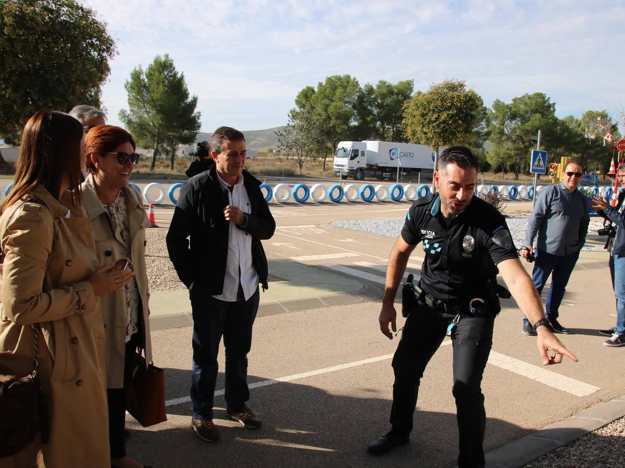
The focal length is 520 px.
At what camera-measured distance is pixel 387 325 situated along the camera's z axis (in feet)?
11.5

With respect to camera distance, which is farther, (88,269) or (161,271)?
(161,271)

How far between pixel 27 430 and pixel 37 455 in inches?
8.3

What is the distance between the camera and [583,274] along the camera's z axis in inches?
393

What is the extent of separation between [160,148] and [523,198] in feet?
109

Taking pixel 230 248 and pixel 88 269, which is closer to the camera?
pixel 88 269

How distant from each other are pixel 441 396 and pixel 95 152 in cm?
327

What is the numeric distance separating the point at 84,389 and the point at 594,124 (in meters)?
33.2

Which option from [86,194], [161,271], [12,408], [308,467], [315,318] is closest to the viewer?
[12,408]

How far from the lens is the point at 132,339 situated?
116 inches

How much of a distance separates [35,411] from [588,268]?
10.9 meters

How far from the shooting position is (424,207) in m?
3.32

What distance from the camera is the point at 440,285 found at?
3178 mm

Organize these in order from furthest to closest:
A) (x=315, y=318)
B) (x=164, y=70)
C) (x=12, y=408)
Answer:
(x=164, y=70) → (x=315, y=318) → (x=12, y=408)

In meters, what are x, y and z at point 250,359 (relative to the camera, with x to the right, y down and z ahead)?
(-0.59, 1.20, 4.97)

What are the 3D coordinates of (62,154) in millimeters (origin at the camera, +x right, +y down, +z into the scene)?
(-1029, -330, 2149)

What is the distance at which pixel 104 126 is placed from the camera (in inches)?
109

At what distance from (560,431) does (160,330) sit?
390 cm

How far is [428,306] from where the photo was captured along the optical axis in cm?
324

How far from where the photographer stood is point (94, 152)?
2698mm

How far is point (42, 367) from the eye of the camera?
7.01 ft

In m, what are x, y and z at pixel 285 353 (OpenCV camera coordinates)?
(-0.27, 1.19, 5.17)

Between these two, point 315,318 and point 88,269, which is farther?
point 315,318
